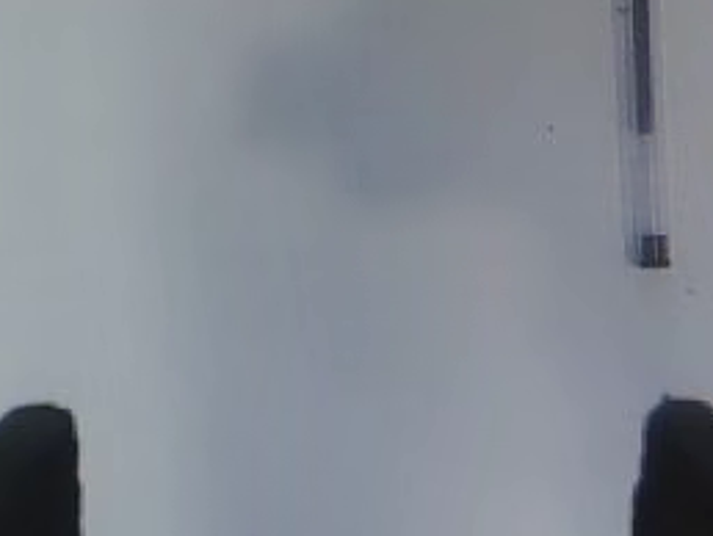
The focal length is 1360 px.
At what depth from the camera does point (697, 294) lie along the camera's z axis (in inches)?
14.96

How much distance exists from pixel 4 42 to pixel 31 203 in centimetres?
4.2

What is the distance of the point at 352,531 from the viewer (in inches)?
13.89

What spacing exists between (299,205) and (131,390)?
0.064 metres

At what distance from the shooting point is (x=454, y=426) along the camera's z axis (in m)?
0.361

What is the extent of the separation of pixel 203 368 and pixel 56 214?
2.11 inches

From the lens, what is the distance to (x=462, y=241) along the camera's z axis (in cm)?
36.5

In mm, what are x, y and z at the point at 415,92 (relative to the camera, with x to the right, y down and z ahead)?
(16, -47, 365)

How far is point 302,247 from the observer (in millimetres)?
354

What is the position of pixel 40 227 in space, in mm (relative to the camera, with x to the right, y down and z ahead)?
(-79, -10, 339)

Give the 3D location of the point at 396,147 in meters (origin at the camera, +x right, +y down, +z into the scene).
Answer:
(0.011, -0.032, 0.362)

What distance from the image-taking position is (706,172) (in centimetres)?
38.3

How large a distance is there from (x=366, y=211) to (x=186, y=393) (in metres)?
0.066

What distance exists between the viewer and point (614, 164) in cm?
37.6

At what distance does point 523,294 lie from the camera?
0.368 meters

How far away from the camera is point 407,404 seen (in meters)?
0.358

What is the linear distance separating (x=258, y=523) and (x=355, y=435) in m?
0.033
